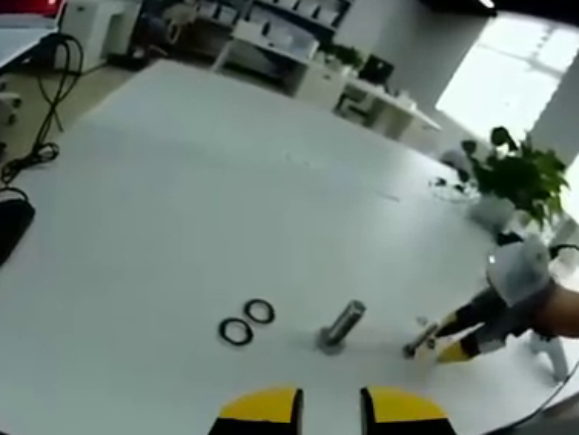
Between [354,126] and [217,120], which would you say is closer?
[217,120]

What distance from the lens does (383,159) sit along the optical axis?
102.9 cm

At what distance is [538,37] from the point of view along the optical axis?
2599mm

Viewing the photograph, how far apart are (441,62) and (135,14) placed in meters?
4.328

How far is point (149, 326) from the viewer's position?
0.282m

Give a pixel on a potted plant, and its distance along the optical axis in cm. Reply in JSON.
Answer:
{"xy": [518, 177], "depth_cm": 86.8}

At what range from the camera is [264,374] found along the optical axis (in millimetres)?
288

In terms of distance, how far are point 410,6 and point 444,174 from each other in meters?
5.065

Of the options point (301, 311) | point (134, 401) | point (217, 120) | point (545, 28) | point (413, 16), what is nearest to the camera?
point (134, 401)

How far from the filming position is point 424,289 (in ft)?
1.676

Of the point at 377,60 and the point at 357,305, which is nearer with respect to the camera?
the point at 357,305

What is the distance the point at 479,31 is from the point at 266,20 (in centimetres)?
322.7

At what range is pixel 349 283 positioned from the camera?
448 mm

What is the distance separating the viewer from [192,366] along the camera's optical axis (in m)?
0.267

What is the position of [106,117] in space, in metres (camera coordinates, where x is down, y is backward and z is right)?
(-0.208, -0.570, -0.377)

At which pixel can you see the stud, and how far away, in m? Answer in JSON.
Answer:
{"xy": [416, 338], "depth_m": 0.390}

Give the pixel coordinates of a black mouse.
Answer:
(2, 235)

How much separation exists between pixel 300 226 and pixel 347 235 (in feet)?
0.304

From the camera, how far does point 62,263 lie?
0.948 ft

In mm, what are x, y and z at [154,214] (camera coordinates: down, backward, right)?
(-7, -408, -180)
